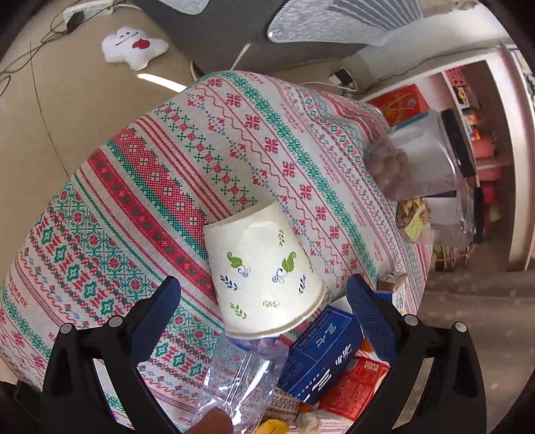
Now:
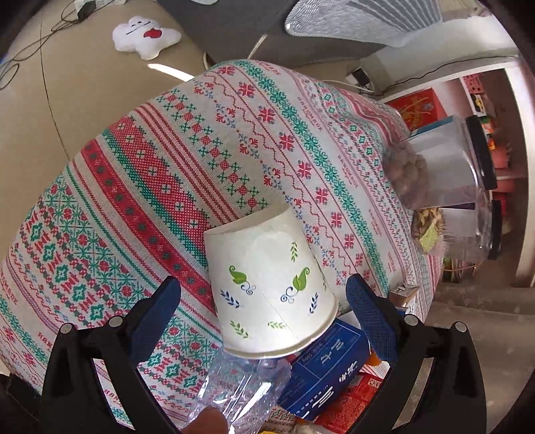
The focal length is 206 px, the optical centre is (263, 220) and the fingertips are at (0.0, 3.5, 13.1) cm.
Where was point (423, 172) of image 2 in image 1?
[405, 165]
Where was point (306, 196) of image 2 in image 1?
[291, 193]
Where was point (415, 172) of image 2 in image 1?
[396, 166]
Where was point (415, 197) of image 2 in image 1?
[397, 189]
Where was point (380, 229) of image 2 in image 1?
[364, 220]
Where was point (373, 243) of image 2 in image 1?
[358, 234]
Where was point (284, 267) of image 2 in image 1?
[273, 251]
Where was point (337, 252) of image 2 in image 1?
[323, 243]
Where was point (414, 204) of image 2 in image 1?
[396, 196]
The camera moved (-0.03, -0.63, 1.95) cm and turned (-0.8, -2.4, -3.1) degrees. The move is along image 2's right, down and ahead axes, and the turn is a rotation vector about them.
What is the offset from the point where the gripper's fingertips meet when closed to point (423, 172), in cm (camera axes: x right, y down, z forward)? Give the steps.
Match in image 1: (405, 165)
Lens distortion: too large to triangulate
Depth by eye ≈ 19.2 cm
Right of the camera ≈ 19.8 cm
Down from the camera ≈ -6.0 cm
Offset = (right, down, depth) − fingertips = (19.8, -6.0, 19.2) − (0.0, 3.5, 13.1) = (19.8, -9.5, 6.1) cm
Is that point where the fingertips would close? no
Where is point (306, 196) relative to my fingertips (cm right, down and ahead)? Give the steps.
Match in image 1: (291, 193)
Lens distortion: small
With the camera's turn undone = (291, 193) rotated by (0.8, 2.4, 3.1) degrees = (301, 192)
Parallax in x = 301 − 306 = -5 px, too small to triangulate
Depth by eye ≈ 17.2 cm
Right of the camera = (x − centre x) × depth ÷ focal length = (306 − 263) × 17.2 ÷ 206 = 3.6 cm
Down from the camera = (y − centre y) × depth ÷ focal length = (196 − 220) × 17.2 ÷ 206 = -2.0 cm
Offset = (right, down, depth) − fingertips = (3.6, -2.0, 17.2) − (0.0, 3.5, 13.1) = (3.6, -5.5, 4.1) cm
Is that point where the fingertips would close? no
